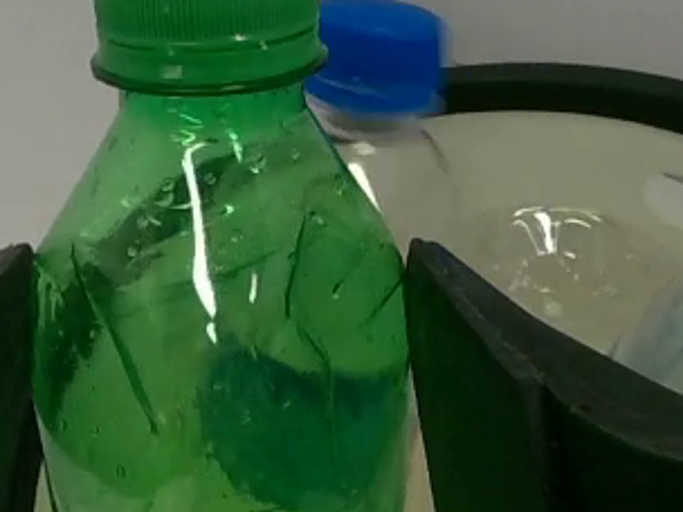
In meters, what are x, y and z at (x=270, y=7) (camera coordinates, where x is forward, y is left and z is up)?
(0.114, 0.009, 0.033)

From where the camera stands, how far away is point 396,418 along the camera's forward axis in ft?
0.462

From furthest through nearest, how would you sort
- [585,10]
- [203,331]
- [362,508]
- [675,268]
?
1. [585,10]
2. [675,268]
3. [362,508]
4. [203,331]

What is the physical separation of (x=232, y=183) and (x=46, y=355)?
0.039m

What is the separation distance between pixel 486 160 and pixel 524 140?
1.2 centimetres

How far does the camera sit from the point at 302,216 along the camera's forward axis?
122 mm

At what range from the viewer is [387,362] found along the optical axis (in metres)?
0.136

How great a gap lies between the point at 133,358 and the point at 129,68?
3.9cm

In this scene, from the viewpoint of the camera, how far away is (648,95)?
0.753 feet

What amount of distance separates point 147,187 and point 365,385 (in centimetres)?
4.2

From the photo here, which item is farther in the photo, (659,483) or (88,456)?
(88,456)

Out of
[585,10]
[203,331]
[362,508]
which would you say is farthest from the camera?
[585,10]

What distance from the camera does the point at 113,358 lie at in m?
0.120

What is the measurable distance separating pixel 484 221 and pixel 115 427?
0.153m

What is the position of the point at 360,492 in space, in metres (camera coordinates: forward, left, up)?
(0.138, -0.003, -0.035)

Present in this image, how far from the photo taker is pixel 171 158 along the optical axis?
0.120 metres

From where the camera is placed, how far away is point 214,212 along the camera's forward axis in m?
0.119

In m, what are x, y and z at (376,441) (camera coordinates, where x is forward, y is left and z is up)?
(0.137, -0.005, -0.027)

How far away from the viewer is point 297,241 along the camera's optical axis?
4.79 inches

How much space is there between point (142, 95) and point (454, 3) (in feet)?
1.849

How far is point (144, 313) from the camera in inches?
4.69

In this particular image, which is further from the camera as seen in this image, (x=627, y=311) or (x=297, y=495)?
(x=627, y=311)

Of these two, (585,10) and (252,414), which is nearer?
(252,414)
